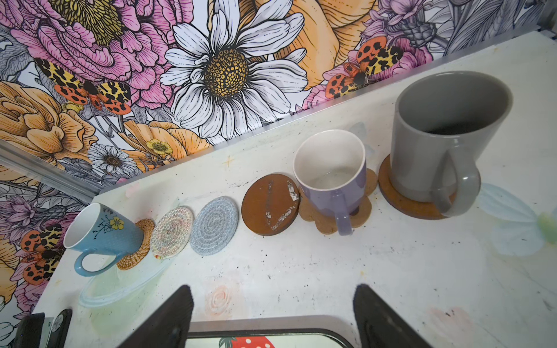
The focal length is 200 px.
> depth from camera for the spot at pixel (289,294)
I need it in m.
0.266 metres
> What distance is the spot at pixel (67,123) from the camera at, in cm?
47.9 centimetres
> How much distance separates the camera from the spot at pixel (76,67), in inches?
15.1 inches
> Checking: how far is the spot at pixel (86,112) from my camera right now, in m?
0.457 metres
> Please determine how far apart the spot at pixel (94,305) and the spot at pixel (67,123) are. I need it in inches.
16.0 inches
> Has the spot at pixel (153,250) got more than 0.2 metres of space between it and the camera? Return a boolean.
True
